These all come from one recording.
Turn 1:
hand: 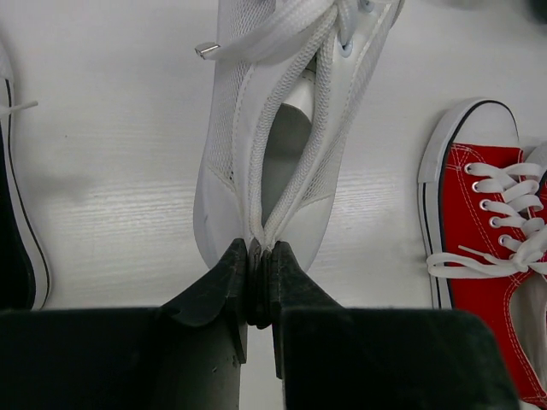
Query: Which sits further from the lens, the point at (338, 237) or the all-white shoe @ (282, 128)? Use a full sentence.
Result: Between the all-white shoe @ (282, 128) and the point at (338, 237), the object deeper in the scene is the point at (338, 237).
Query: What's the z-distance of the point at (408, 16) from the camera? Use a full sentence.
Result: The estimated depth of the point at (408, 16) from the camera is 32.7 centimetres.
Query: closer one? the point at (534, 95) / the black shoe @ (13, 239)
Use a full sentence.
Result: Between the black shoe @ (13, 239) and the point at (534, 95), the nearer to the camera turns out to be the black shoe @ (13, 239).
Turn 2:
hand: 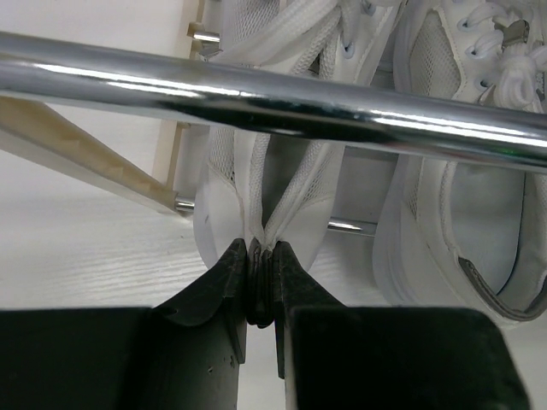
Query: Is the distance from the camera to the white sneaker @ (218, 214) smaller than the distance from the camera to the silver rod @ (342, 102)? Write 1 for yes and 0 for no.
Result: 0
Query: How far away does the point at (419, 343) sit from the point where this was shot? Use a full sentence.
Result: Along the camera's viewing axis, the point at (419, 343) is 3.1 centimetres out.
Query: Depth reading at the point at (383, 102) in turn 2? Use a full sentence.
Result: The point at (383, 102) in turn 2 appears at a camera distance of 6.8 centimetres.
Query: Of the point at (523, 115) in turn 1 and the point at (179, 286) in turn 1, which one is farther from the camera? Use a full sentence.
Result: Between the point at (523, 115) in turn 1 and the point at (179, 286) in turn 1, the one that lies farther from the camera is the point at (523, 115) in turn 1.
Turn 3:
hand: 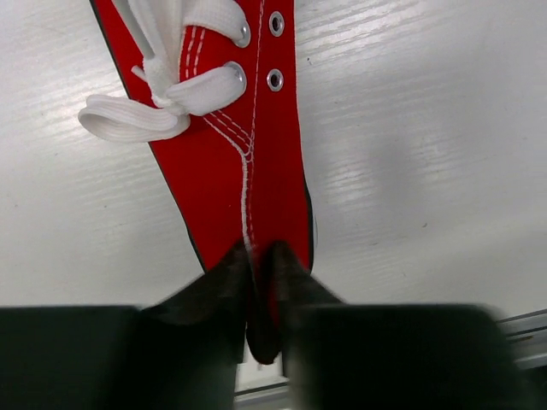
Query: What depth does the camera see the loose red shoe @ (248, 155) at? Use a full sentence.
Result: The loose red shoe @ (248, 155) has a depth from the camera of 11.2 centimetres.
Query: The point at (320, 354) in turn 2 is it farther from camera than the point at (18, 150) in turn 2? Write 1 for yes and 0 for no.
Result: 0
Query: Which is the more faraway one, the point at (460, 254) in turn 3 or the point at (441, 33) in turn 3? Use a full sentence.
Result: Comparing the point at (460, 254) in turn 3 with the point at (441, 33) in turn 3, the object at greater depth is the point at (460, 254) in turn 3.
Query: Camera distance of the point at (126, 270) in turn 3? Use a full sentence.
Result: From where the picture was taken, the point at (126, 270) in turn 3 is about 19.1 centimetres away.
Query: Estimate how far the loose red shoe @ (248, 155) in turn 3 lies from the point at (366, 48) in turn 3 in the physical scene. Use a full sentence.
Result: The Euclidean distance from the point at (366, 48) in turn 3 to the loose red shoe @ (248, 155) in turn 3 measures 9.0 centimetres.
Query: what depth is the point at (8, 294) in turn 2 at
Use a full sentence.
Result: The range from the camera to the point at (8, 294) in turn 2 is 22.0 centimetres.
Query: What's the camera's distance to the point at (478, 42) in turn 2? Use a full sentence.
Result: In camera coordinates, the point at (478, 42) in turn 2 has a depth of 15.2 centimetres.
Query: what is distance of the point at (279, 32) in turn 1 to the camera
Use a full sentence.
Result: The picture puts the point at (279, 32) in turn 1 at a depth of 11.6 centimetres.
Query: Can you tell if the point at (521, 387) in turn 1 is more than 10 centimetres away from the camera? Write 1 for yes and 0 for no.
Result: 1
